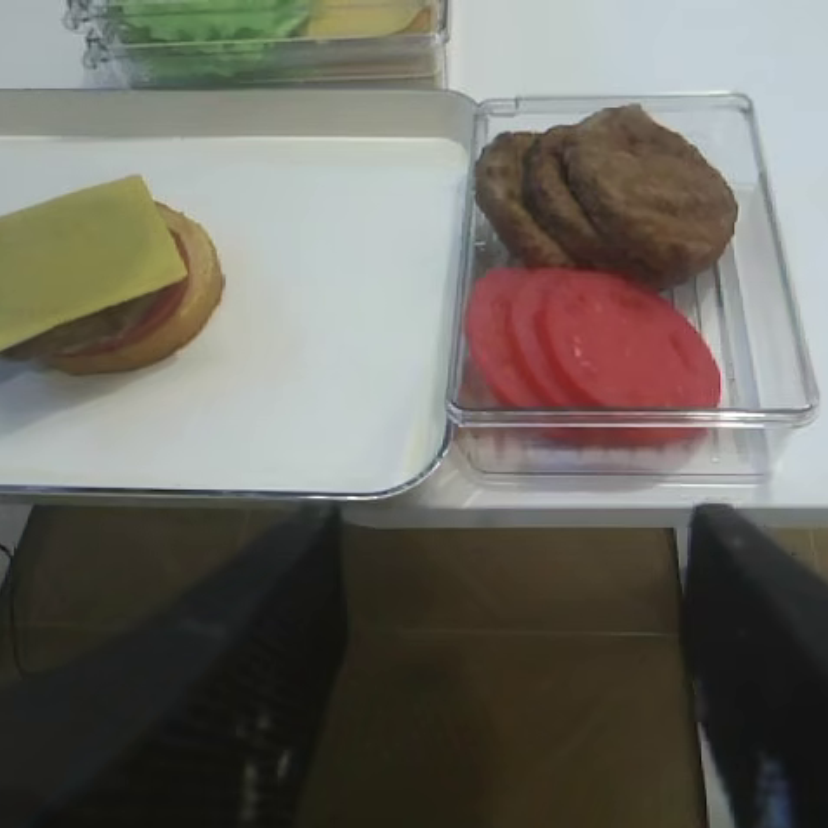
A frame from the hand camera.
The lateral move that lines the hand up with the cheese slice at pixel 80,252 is 7.3in left.
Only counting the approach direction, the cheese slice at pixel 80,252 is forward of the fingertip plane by 10.1in.
